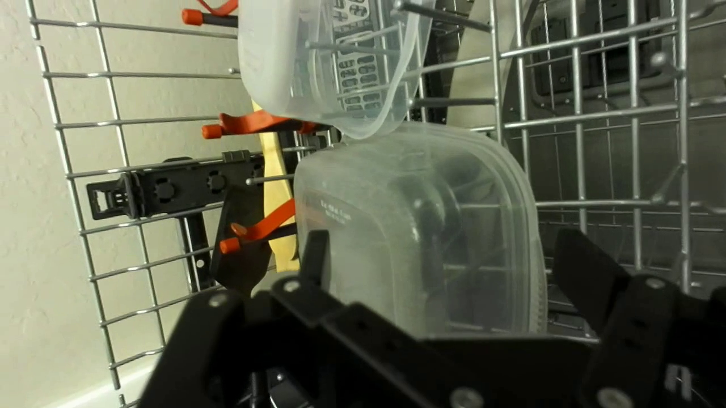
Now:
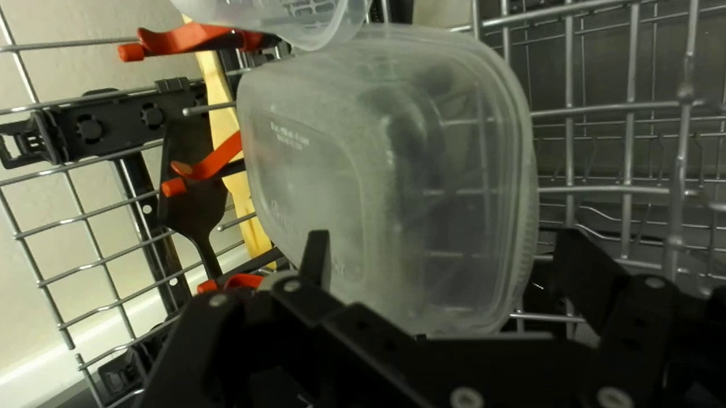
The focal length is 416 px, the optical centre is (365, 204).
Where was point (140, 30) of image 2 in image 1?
[222, 115]
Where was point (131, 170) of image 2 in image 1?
[192, 227]
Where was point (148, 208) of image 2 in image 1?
[201, 263]
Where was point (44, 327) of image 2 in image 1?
[92, 367]
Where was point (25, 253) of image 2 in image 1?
[95, 294]
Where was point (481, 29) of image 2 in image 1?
[503, 130]
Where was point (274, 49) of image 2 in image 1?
[326, 132]
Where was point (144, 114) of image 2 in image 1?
[209, 180]
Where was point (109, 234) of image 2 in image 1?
[165, 283]
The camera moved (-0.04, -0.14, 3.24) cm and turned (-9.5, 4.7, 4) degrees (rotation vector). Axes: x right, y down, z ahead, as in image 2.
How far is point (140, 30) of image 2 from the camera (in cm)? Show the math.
In image 1: (222, 115)
Lens distortion: small
With the camera's turn undone = (222, 115) rotated by (9.5, -4.7, -4) degrees = (165, 48)
Parallax in x = 165 - 140 = 25 px
Pixels from centre = 165 - 365 = -200 px
Depth = (focal length × move right - pixels from centre × move ahead) / parallax = (416 × (-0.04) - (-200) × 3.24) / 25 = (-16.64 - (-648)) / 25 = 631.36 / 25 = 25.3 cm
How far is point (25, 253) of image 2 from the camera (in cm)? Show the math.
In image 1: (95, 294)
Lens distortion: small
With the camera's turn undone = (95, 294) rotated by (9.5, -4.7, -4) degrees = (57, 247)
Parallax in x = 57 - 25 = 32 px
Pixels from centre = 57 - 365 = -308 px
Depth = (focal length × move right - pixels from centre × move ahead) / parallax = (416 × (-0.04) - (-308) × 3.24) / 32 = (-16.64 - (-997.92)) / 32 = 981.28 / 32 = 30.7 cm
